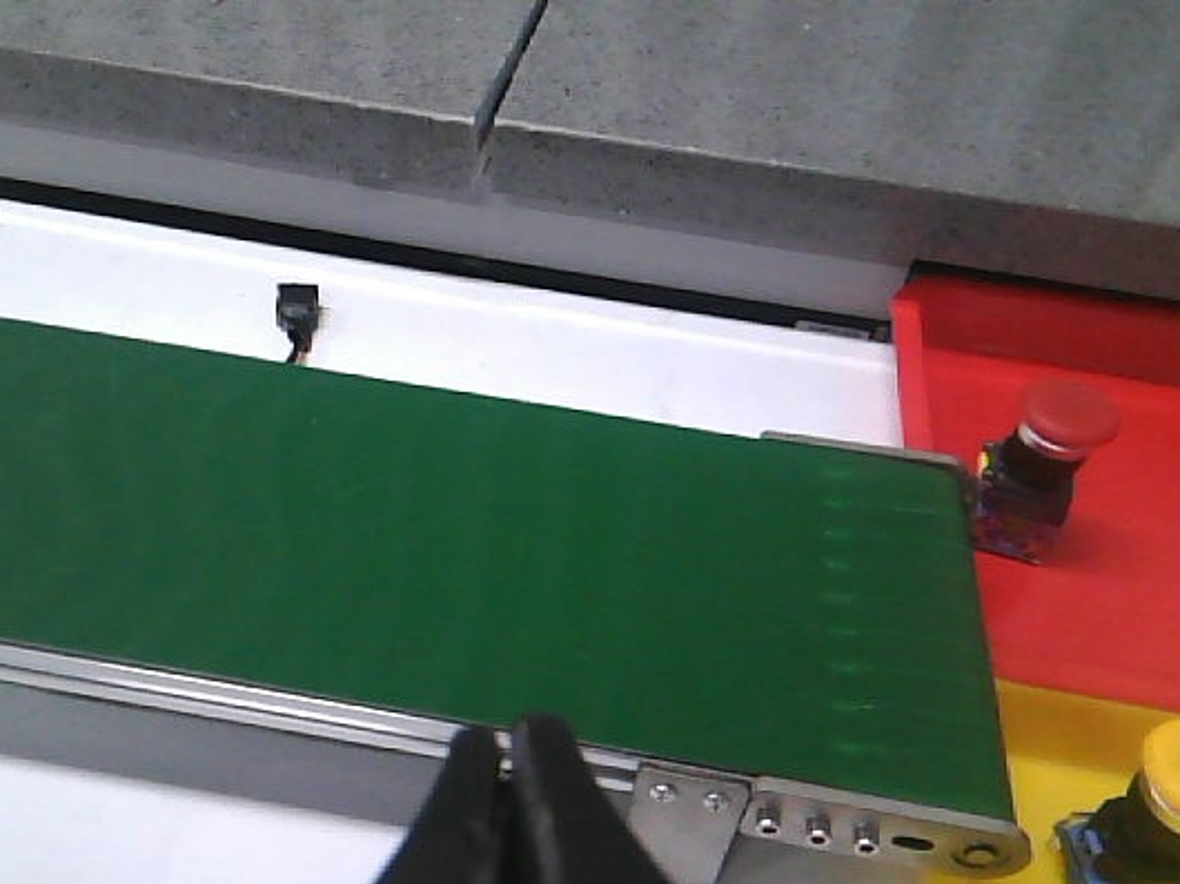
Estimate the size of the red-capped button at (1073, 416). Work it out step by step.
Actual size: about 3.5 cm
Endpoints: (1025, 416), (1118, 416)
Apparent size = 1118 - 1025 = 93 px
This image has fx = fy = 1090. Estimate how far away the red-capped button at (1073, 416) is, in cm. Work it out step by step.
Distance from the camera = focal length * actual size / apparent size = 1090 * 3.5 / 93 = 41.0 cm
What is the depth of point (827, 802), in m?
0.32
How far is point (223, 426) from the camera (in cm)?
41.0
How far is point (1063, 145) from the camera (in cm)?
54.5
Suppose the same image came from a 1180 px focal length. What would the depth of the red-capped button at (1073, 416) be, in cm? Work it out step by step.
Distance from the camera = focal length * actual size / apparent size = 1180 * 3.5 / 93 = 44.4 cm
